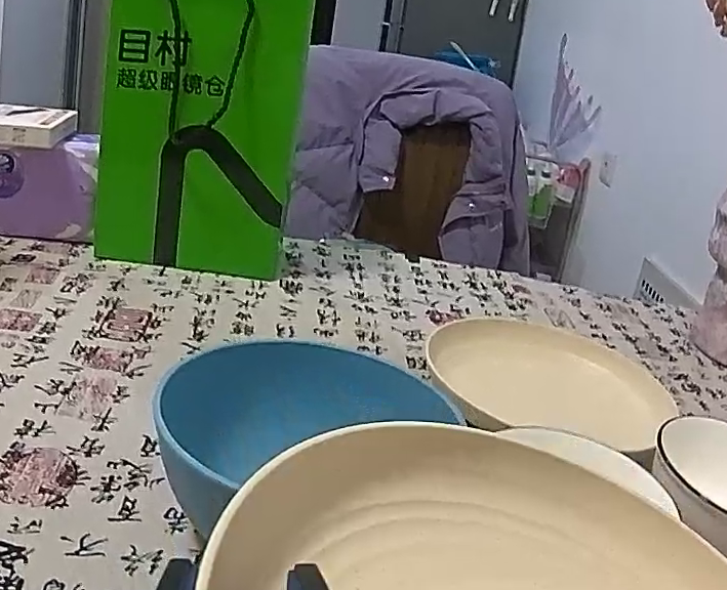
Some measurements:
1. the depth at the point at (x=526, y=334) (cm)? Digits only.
62.8
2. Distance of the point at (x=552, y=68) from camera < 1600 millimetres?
No
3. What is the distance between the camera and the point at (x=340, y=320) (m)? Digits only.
0.631
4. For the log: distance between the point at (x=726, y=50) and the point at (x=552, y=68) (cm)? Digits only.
120.1
